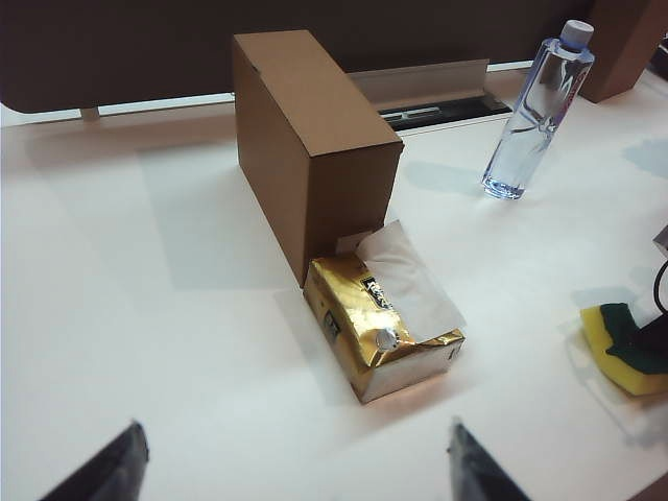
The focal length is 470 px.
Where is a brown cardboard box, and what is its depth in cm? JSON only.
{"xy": [318, 153], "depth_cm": 39.2}
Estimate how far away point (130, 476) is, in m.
0.09
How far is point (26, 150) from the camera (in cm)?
60.7
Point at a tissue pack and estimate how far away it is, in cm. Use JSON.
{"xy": [383, 360], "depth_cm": 39.8}
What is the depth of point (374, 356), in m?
0.40
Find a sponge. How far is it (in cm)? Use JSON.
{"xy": [637, 370], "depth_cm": 46.2}
